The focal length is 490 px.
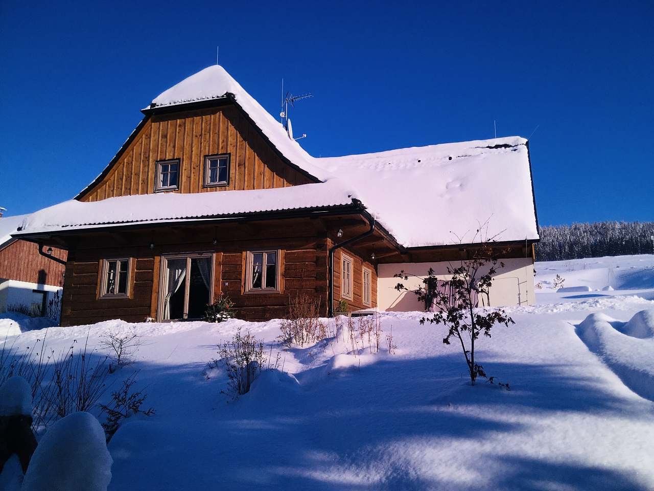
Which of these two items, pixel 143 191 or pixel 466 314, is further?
pixel 143 191

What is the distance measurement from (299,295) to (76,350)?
16.8 ft

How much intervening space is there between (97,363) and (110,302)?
20.7 feet

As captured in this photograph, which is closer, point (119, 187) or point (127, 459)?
point (127, 459)

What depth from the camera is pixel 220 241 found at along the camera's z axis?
1310 cm

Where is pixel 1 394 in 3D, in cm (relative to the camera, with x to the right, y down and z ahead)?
(-138, 63, 206)

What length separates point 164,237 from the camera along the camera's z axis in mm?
13453

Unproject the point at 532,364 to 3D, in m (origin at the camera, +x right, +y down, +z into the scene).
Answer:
(2.20, 1.27, 5.22)

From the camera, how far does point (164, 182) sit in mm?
14508

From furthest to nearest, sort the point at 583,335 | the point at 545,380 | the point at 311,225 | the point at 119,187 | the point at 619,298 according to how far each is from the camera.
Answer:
the point at 119,187 → the point at 311,225 → the point at 619,298 → the point at 583,335 → the point at 545,380

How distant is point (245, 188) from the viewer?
44.3 ft

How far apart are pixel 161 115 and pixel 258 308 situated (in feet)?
22.9

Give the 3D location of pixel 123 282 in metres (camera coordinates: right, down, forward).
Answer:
(-5.75, 1.05, 13.76)

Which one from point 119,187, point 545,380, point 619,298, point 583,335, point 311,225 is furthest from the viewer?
point 119,187

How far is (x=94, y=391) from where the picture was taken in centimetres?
577

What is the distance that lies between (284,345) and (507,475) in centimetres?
506

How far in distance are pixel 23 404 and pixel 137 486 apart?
1.71 meters

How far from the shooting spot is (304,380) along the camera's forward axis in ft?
18.9

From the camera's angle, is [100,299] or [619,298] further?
[100,299]

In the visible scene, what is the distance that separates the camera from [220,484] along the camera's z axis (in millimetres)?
3375

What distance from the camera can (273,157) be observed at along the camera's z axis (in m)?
13.5

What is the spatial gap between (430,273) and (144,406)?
3.55m

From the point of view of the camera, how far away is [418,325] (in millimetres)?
8172
